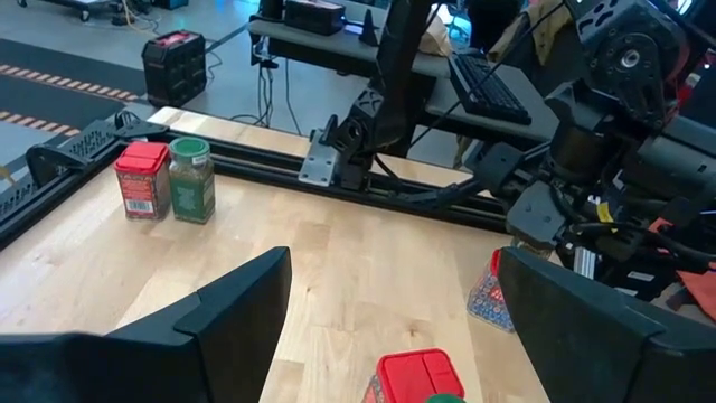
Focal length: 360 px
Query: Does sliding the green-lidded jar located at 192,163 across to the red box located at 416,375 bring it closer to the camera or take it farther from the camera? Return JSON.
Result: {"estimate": "closer"}
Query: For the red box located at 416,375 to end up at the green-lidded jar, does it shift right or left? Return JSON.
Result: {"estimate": "left"}
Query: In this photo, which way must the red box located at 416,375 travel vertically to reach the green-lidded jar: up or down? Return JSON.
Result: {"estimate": "up"}
